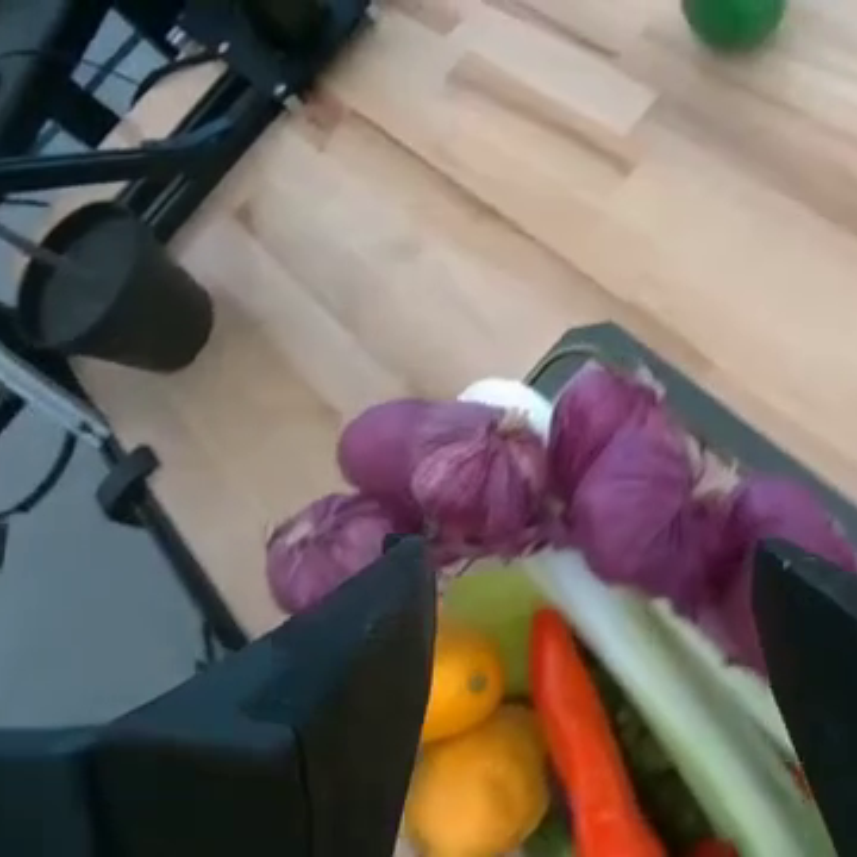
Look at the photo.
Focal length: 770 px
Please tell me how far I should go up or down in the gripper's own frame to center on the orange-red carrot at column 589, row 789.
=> down: 16.1 cm
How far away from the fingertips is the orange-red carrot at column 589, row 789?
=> roughly 20.1 cm
